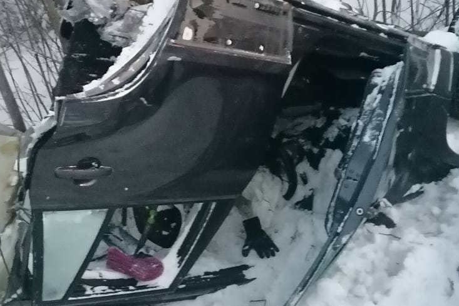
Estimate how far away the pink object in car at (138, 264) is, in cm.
262.5
